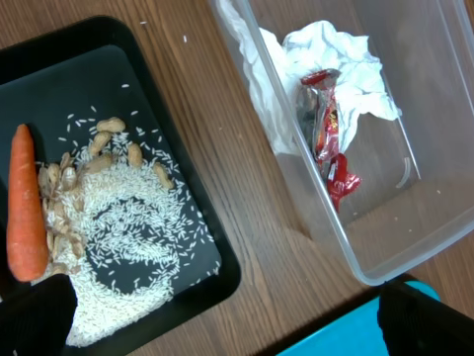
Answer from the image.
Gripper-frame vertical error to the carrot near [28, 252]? You'd move 10.1 centimetres down.
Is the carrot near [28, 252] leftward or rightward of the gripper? Left, judging by the image.
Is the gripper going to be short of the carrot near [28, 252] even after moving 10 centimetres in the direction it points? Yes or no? Yes
